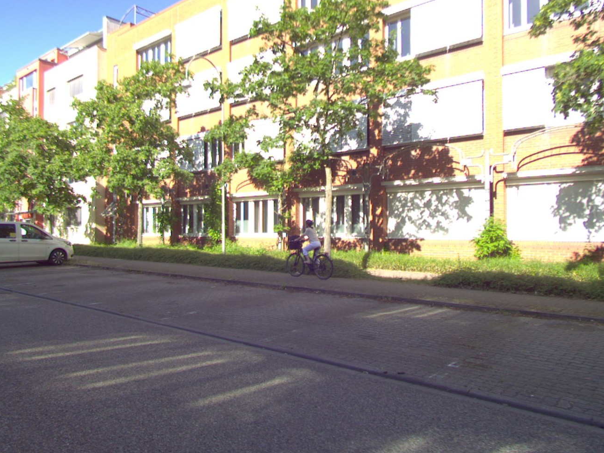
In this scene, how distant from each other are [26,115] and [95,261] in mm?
19315

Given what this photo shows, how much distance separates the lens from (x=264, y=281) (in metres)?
12.8

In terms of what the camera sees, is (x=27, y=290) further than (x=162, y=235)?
No

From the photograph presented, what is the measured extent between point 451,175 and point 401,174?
204 cm

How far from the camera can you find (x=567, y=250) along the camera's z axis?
49.7 feet

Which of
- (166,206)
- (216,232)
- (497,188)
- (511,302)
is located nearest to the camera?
(511,302)

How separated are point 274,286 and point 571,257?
980 cm

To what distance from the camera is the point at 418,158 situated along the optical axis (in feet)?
59.9

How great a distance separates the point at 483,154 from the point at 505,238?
3.15 metres

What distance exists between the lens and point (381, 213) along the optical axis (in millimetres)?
19141

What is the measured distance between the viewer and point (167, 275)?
14822mm

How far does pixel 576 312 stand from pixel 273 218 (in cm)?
1648

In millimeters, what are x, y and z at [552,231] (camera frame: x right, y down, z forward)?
(8224, 141, 15672)

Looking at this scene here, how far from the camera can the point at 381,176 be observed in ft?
62.6

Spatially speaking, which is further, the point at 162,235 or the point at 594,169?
the point at 162,235

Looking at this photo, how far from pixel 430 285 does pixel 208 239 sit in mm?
14298

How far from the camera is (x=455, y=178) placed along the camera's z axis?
17.2 m

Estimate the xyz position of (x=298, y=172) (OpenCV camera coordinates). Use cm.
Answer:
(-17, -237, 2090)

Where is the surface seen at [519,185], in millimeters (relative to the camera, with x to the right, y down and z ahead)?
(7444, -1383, 16268)

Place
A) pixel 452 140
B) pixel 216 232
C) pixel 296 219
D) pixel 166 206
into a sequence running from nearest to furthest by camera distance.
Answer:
pixel 452 140 → pixel 296 219 → pixel 216 232 → pixel 166 206

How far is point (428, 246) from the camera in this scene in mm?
17998

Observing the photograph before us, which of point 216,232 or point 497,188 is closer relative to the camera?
point 497,188

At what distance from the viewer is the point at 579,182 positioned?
49.7ft
